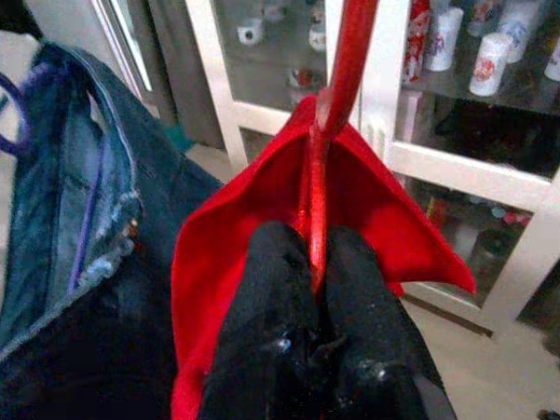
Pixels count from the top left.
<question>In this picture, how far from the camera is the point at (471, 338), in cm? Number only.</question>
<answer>92.6</answer>
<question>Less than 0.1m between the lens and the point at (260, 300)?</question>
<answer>Yes</answer>
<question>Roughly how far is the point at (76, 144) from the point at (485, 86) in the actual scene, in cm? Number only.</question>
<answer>65.6</answer>
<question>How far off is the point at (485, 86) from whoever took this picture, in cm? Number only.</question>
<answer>65.0</answer>
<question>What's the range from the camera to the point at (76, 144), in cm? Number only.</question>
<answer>25.2</answer>
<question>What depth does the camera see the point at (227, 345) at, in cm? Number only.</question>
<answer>6.1</answer>
